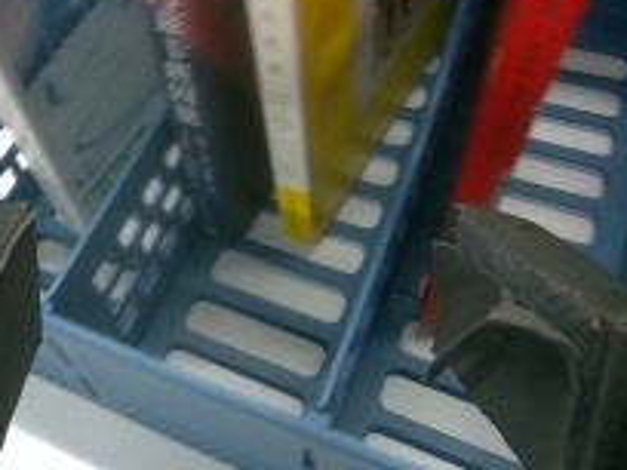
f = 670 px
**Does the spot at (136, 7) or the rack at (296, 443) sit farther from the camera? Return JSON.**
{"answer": "spot at (136, 7)"}

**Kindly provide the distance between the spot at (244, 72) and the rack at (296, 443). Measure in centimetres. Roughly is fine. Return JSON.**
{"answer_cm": 12}

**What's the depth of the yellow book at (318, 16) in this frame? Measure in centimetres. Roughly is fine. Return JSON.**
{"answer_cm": 20}

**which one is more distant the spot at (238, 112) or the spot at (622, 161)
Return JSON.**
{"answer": "spot at (622, 161)"}

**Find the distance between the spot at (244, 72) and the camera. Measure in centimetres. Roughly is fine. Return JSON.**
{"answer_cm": 22}

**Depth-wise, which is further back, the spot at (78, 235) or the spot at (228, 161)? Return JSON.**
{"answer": "spot at (78, 235)"}

